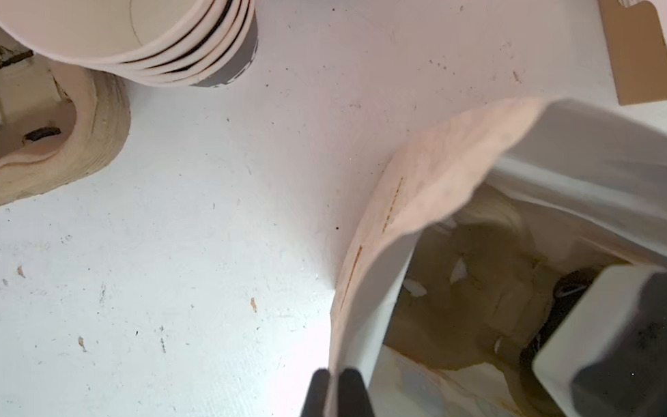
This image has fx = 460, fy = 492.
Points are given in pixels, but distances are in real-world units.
What's the length of the vector from pixel (69,325) to pixel (170,381)?

80 millimeters

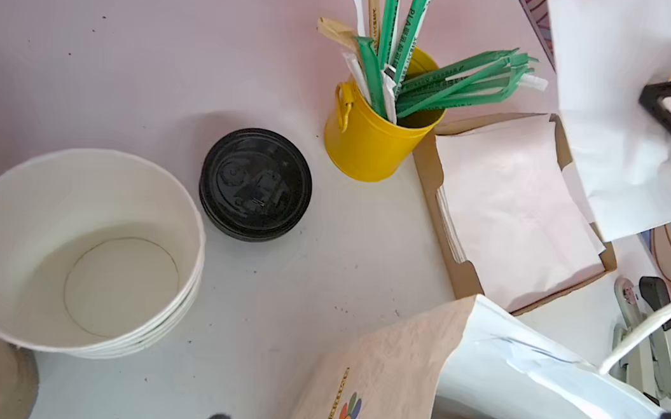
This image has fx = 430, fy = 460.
What's the length of the vector from pixel (70,14) to pixel (345,261)?

324 millimeters

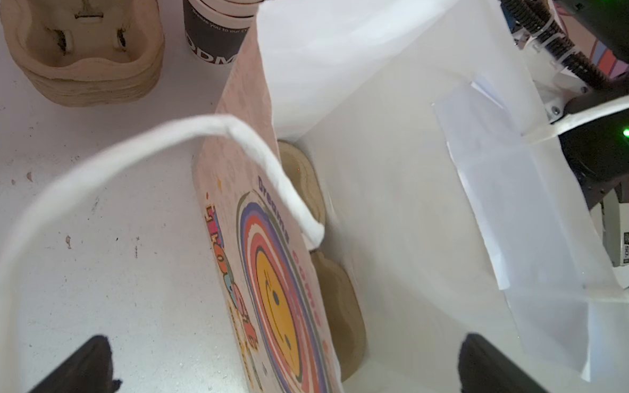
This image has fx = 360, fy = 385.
What's the length of the vector from pixel (81,297) to pixel (443,302)?

288 millimeters

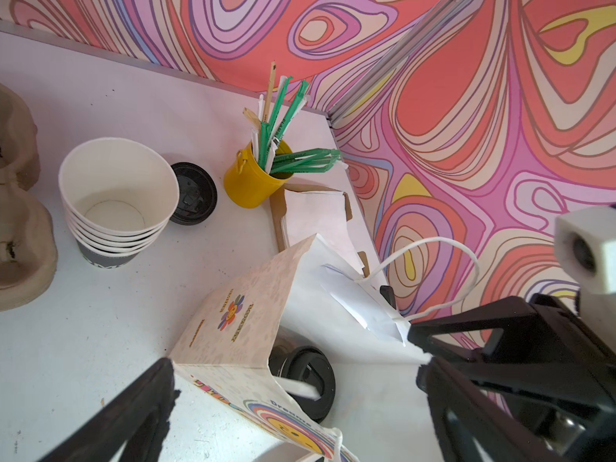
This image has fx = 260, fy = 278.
What's the length of the vector from pixel (393,272) to pixel (46,227)?

790 millimeters

